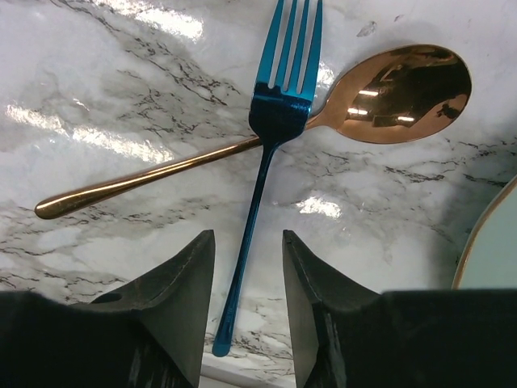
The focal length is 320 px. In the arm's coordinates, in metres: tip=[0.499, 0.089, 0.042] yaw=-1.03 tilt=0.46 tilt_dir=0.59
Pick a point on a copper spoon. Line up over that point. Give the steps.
Copper spoon: at (406, 93)
Spot straight below the gripper: (249, 217)
Error right in the picture ~ 0.062 m
Error up in the picture ~ 0.065 m
Picture right, in the arm's axes = (cos(yaw), sin(yaw)) = (cos(-1.03), sin(-1.03)) = (0.515, -0.857)
Picture up, in the arm's axes = (-sin(yaw), cos(yaw)) = (0.857, 0.515)
Move = error right * picture right + error up * picture up = 0.062 * (0.515, -0.857) + 0.065 * (0.857, 0.515) = (0.088, -0.020) m
Goal = tip + move = (0.499, 0.089) + (0.088, -0.020) = (0.587, 0.069) m
Distance to move = sqrt(0.088**2 + (-0.020)**2) = 0.090 m
Lined up before the move (within 0.02 m)? 0.090 >= 0.02, so no
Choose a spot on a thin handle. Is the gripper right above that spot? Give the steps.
Thin handle: at (221, 347)
Spot straight below the gripper: (249, 217)
Error right in the picture ~ -0.021 m
Error up in the picture ~ -0.099 m
Picture right, in the arm's axes = (cos(yaw), sin(yaw)) = (cos(-1.03), sin(-1.03)) = (0.515, -0.857)
Picture up, in the arm's axes = (-sin(yaw), cos(yaw)) = (0.857, 0.515)
Move = error right * picture right + error up * picture up = -0.021 * (0.515, -0.857) + (-0.099) * (0.857, 0.515) = (-0.096, -0.033) m
Goal = tip + move = (0.499, 0.089) + (-0.096, -0.033) = (0.403, 0.056) m
Distance to move = sqrt((-0.096)**2 + (-0.033)**2) = 0.102 m
Lined up (within 0.02 m)? 0.102 >= 0.02, so no
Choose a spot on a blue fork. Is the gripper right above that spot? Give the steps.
Blue fork: at (280, 109)
Spot straight below the gripper: (249, 217)
Error right in the picture ~ 0.015 m
Error up in the picture ~ 0.058 m
Picture right, in the arm's axes = (cos(yaw), sin(yaw)) = (cos(-1.03), sin(-1.03)) = (0.515, -0.857)
Picture up, in the arm's axes = (-sin(yaw), cos(yaw)) = (0.857, 0.515)
Move = error right * picture right + error up * picture up = 0.015 * (0.515, -0.857) + 0.058 * (0.857, 0.515) = (0.057, 0.017) m
Goal = tip + move = (0.499, 0.089) + (0.057, 0.017) = (0.556, 0.106) m
Distance to move = sqrt(0.057**2 + 0.017**2) = 0.059 m
Lined up (within 0.02 m)? 0.059 >= 0.02, so no
